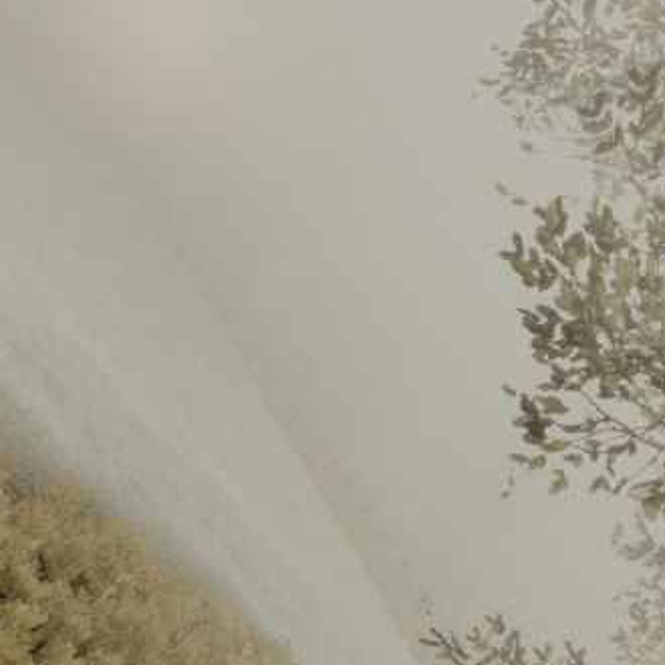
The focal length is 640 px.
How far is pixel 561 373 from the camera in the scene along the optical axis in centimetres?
366

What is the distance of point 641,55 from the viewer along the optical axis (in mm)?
7538

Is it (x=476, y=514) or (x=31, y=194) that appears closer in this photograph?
(x=31, y=194)

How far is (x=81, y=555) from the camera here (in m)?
6.99

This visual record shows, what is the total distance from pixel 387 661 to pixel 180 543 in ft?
37.6

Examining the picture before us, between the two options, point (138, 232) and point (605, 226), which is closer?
point (605, 226)

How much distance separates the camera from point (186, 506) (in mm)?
12813

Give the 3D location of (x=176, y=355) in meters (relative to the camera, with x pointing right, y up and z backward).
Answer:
(-6.06, -0.78, -24.82)

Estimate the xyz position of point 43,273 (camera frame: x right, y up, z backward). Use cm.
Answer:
(-737, 156, -1599)

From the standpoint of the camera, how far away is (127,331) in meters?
20.1

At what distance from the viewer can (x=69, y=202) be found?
93.7 ft

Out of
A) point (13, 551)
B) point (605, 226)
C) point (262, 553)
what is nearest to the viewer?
point (605, 226)

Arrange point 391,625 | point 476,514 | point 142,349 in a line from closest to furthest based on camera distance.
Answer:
point 142,349 < point 391,625 < point 476,514

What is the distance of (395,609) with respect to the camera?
25240mm

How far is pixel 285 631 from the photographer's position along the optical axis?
12936 mm

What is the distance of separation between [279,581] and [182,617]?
657 cm

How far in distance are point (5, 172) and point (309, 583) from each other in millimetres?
16318

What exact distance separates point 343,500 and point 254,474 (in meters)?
9.62

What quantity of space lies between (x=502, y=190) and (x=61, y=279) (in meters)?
16.0

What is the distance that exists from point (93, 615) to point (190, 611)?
6.01 feet

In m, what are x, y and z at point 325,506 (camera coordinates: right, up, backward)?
(-0.41, -7.67, -30.17)

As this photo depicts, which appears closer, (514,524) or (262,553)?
(262,553)
